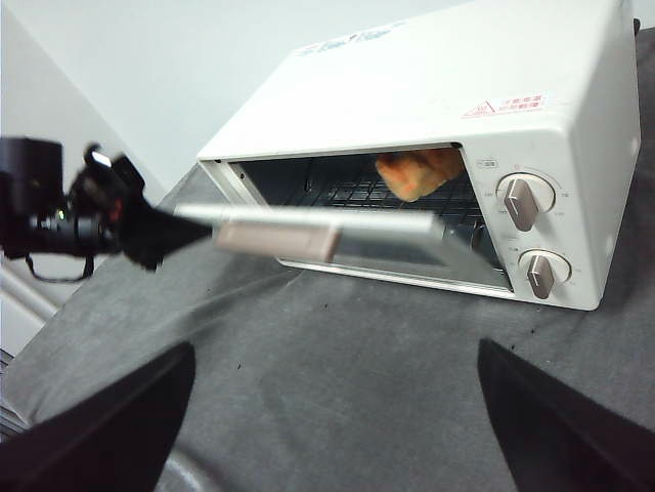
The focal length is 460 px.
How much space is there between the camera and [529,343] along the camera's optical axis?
1.299ft

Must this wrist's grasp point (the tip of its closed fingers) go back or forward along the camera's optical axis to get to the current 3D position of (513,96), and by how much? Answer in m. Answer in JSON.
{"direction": "forward", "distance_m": 0.173}

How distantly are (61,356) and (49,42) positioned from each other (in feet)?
2.935

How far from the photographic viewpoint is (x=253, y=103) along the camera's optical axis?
0.511 metres

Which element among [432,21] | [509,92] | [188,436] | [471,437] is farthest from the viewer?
[188,436]

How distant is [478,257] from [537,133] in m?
0.147

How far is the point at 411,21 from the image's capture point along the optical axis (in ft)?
1.535

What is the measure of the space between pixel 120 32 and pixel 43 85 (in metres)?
0.367

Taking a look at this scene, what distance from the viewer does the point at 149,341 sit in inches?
24.94

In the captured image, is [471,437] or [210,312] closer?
[471,437]

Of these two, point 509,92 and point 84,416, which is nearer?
point 84,416

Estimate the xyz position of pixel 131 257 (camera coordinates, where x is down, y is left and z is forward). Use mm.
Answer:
(13, 208, 472)

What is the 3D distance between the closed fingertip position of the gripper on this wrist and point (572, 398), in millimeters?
56

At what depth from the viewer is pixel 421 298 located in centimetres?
48.1

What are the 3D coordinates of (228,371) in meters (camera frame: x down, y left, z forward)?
(0.146, 0.123, 0.530)

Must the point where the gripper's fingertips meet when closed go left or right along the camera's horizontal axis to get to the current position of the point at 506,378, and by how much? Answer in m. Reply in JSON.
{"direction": "right", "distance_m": 0.037}

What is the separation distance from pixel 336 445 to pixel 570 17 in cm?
38.7

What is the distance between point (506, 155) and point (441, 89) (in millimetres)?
87

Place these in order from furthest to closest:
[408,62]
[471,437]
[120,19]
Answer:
1. [120,19]
2. [408,62]
3. [471,437]

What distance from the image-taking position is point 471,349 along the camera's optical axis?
416mm

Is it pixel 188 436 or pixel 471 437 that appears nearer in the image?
pixel 471 437

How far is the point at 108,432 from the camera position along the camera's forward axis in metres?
0.084

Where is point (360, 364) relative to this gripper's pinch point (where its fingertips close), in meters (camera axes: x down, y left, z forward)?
(0.089, -0.024, 0.335)

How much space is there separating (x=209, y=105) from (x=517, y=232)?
944 millimetres

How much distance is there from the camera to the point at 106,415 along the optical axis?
0.275 feet

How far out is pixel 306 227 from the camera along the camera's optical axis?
37.0cm

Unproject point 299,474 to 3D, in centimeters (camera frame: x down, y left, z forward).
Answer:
(20.1, 3.2, 40.6)
